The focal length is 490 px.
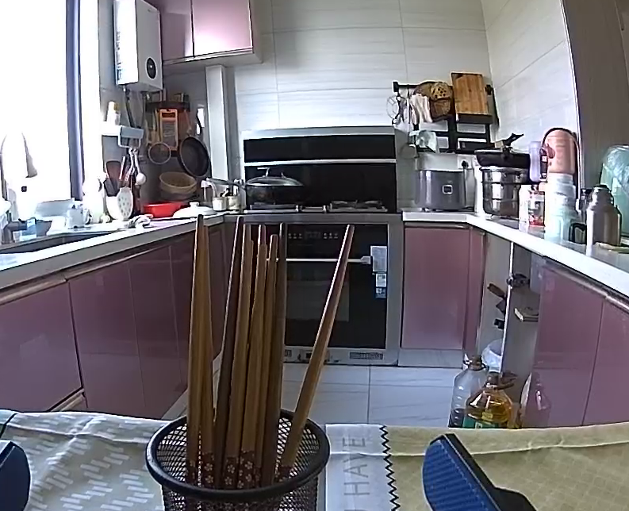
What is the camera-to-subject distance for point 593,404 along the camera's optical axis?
2.894 ft

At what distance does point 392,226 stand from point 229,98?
4.292ft

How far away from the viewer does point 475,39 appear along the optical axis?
2702 millimetres

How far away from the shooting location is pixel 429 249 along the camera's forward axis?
2.361m

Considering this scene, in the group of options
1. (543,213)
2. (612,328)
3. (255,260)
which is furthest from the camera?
(543,213)

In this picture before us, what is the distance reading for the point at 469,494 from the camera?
3.39 inches

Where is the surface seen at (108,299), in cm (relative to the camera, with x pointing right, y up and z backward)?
(-60.0, -12.3, -133.1)

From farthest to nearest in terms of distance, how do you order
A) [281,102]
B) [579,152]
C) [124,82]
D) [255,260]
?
[281,102]
[124,82]
[579,152]
[255,260]

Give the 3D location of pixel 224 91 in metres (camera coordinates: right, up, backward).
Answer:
(-0.519, 1.012, -2.839)

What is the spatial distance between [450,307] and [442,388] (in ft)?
1.382

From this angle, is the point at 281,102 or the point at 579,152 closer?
the point at 579,152

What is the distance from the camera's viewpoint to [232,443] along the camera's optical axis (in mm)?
238

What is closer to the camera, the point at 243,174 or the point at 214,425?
the point at 214,425

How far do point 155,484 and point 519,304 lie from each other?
5.107 ft

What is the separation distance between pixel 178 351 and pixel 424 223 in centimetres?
130.2

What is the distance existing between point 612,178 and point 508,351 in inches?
28.59

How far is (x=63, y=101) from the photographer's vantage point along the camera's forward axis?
2160 millimetres

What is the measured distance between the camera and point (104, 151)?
2.275 metres

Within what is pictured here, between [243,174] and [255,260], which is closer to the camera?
[255,260]

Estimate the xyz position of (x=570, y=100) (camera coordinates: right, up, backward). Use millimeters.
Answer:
(995, 602, -1615)

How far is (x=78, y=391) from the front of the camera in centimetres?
114.0

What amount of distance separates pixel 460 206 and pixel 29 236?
80.00 inches

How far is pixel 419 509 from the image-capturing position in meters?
0.299
